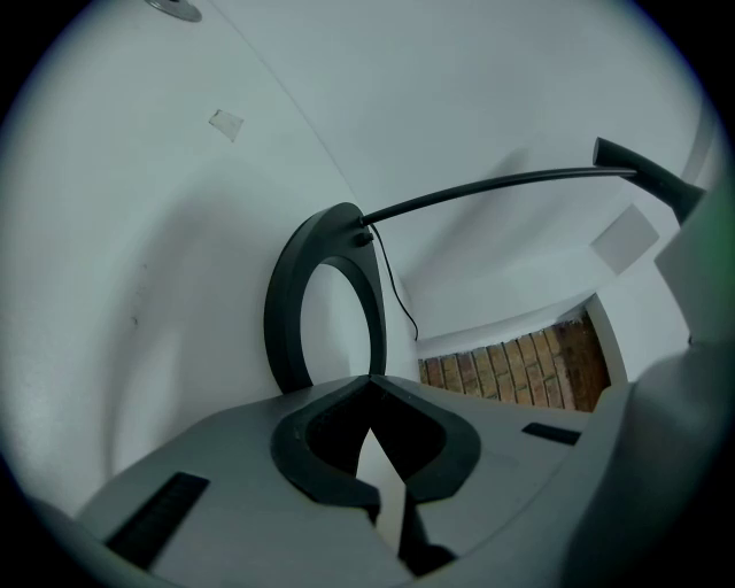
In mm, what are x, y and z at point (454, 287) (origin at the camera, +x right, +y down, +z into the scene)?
(254, -14, 458)

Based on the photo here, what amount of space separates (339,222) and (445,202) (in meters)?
0.217

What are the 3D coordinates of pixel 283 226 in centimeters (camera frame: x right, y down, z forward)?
(-4.9, -4.0, 9.5)

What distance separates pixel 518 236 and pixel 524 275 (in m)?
0.145

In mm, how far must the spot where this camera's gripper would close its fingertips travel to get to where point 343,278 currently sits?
82

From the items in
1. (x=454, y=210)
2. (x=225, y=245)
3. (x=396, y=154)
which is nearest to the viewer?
(x=225, y=245)

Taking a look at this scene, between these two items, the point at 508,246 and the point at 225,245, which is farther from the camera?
the point at 508,246

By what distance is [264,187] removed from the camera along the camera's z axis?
0.085 metres

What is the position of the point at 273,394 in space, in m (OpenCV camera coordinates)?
(-0.043, 0.048, 0.069)

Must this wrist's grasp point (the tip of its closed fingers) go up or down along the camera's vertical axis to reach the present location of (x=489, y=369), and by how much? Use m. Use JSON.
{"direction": "down", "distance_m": 0.195}

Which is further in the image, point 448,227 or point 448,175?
point 448,227

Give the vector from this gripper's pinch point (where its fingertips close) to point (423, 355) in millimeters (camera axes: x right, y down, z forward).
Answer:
(193, 162, 446)

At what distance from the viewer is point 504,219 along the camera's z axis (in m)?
0.276

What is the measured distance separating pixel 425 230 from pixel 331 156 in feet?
0.675

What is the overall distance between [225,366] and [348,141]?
0.255m

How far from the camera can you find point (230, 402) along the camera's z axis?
49 millimetres

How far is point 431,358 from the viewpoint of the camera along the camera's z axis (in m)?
0.561

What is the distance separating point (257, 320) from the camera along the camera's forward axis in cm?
7.1

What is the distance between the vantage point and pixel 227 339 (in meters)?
0.056

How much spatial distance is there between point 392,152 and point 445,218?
0.500 ft

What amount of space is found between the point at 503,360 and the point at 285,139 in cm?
71.6

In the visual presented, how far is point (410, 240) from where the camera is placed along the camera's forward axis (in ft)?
1.074

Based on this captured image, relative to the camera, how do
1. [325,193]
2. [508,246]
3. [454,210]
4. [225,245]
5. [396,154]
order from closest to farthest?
[225,245] → [325,193] → [396,154] → [454,210] → [508,246]

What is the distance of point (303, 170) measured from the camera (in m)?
0.128

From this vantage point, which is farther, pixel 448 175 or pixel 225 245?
pixel 448 175

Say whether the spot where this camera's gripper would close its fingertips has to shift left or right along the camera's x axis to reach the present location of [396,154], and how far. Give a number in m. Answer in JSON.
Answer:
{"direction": "right", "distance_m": 0.035}

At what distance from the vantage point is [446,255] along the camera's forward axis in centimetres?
36.4
